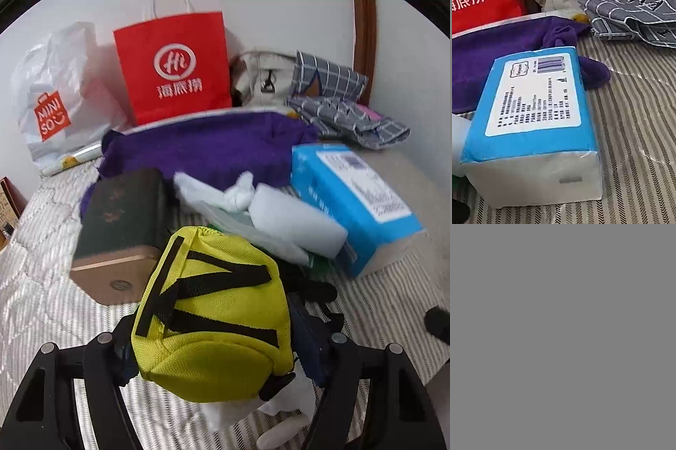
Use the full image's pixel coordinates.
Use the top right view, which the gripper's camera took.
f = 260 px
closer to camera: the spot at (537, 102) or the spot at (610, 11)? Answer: The spot at (537, 102).
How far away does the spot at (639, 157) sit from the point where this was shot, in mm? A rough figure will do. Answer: 215 mm.
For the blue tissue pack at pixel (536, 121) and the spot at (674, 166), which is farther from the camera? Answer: The spot at (674, 166).
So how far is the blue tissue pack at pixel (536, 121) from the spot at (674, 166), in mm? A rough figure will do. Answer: 124 mm.
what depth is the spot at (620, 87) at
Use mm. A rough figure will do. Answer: 303 mm.
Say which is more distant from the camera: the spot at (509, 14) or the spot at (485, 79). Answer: The spot at (509, 14).
